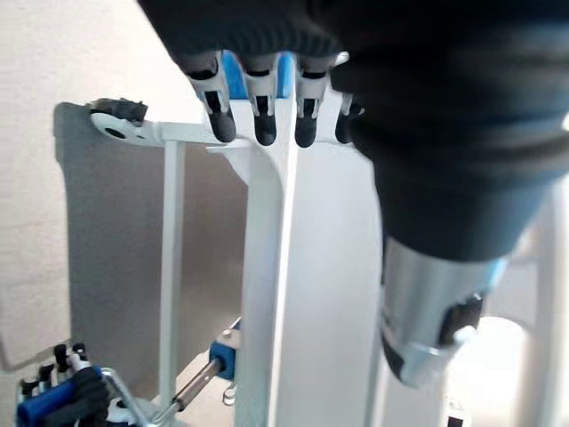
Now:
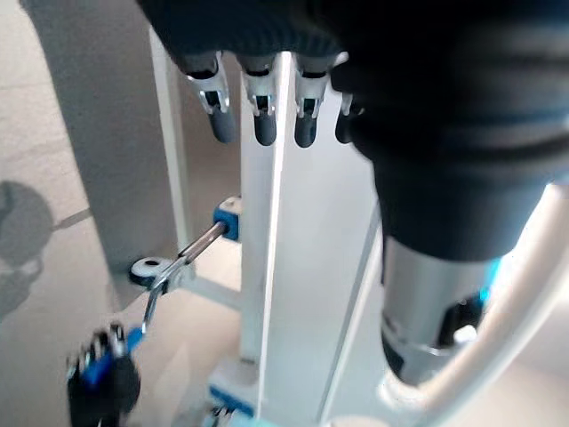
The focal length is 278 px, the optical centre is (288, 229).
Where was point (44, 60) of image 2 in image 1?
[65, 202]
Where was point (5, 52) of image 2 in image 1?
[31, 196]
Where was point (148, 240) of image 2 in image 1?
[124, 373]
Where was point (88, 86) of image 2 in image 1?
[100, 222]
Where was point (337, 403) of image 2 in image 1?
out of view
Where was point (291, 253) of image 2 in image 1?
[293, 397]
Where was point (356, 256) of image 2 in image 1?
[366, 403]
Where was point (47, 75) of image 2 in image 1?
[65, 214]
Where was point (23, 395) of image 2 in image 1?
out of view
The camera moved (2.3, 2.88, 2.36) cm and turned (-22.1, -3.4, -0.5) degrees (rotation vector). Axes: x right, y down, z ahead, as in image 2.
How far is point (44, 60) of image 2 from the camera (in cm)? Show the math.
In image 1: (65, 202)
Lens distortion: small
Corrected for the turn = (65, 202) rotated by (22.1, 3.4, 0.5) degrees = (67, 86)
Disparity in y = 86 - 60 = 26 px
Pixels from centre = 86 - 229 = -143 px
Depth = (focal length * move down - pixels from centre * move ahead) / disparity = (278 * 2.88 - (-143) * 2.36) / 26 = (800.64 - (-337.48)) / 26 = 1138.12 / 26 = 43.8 cm
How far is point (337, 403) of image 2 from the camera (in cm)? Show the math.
In image 1: out of view, so can't triangulate
Estimated depth ≈ 43.2 cm
